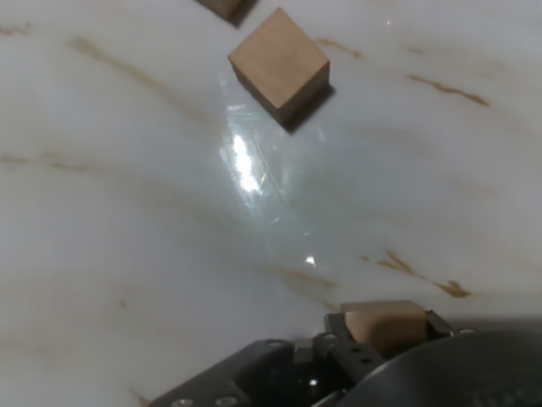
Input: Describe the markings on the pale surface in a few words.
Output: Brown and tan marble-like veins
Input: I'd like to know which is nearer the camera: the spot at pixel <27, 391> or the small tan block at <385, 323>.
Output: The small tan block at <385, 323>
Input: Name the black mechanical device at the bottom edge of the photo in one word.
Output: Gripper
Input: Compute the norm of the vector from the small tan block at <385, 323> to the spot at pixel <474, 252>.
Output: 3.1 inches
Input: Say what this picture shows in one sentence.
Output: A black robotic gripper holds a wooden block over a glossy white marble-look surface, with another wooden block lying ahead and part of a third at the top edge.
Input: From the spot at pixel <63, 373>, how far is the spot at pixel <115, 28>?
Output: 6.2 inches
